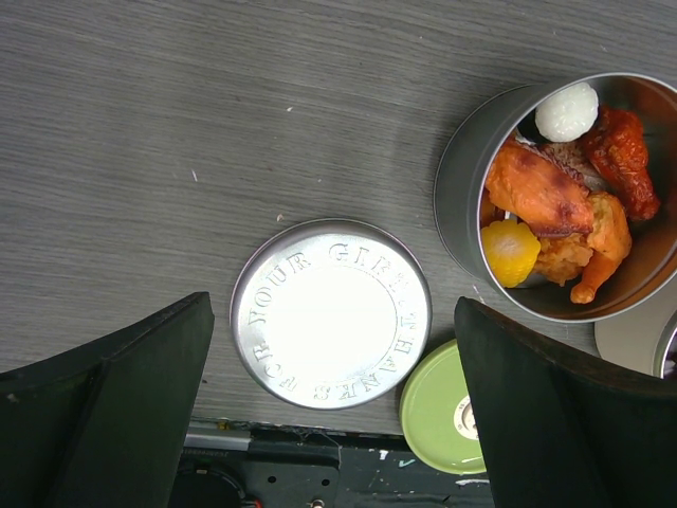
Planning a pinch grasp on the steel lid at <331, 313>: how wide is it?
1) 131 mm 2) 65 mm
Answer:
1
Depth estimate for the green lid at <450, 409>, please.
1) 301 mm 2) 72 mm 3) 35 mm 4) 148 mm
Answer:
1
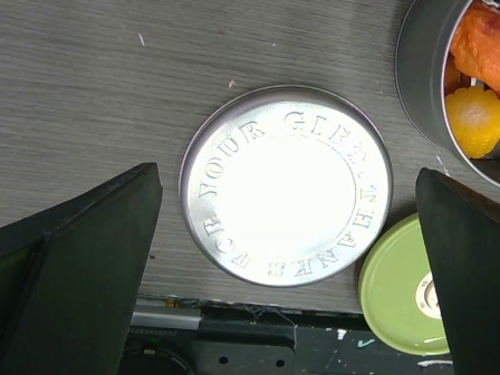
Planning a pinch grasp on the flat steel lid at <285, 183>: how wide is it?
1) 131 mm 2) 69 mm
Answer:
1
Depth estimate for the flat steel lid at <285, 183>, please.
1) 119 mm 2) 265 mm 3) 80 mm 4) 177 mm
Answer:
2
